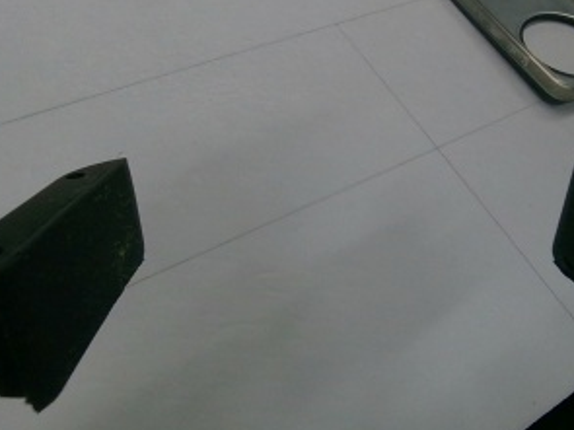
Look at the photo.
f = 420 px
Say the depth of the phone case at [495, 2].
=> Approximately 0.242 meters.
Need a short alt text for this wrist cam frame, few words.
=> Open black gripper over a lined pale surface
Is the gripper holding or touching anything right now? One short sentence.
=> No, the jaws are open with nothing between them.
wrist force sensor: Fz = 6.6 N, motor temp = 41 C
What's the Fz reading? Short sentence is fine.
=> The Fz reading is 6.6 N.
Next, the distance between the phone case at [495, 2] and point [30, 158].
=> That's roughly 0.260 meters.
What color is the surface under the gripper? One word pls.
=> White
